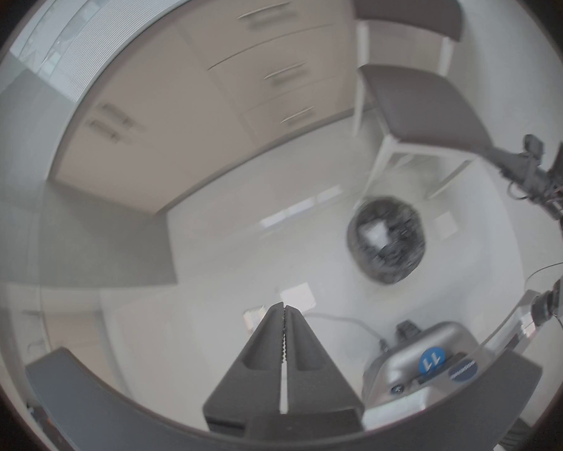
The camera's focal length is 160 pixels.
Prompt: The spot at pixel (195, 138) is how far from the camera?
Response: 56.3 cm

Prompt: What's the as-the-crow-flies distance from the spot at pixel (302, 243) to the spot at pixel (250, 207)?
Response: 33.0 cm

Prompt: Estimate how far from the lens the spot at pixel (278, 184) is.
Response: 82.6 cm

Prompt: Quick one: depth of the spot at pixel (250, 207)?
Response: 83.5 cm

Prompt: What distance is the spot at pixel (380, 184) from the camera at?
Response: 69.7 cm

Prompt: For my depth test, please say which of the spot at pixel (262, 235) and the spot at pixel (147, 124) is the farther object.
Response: the spot at pixel (262, 235)

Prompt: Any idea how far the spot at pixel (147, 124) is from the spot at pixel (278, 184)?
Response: 63.5 cm

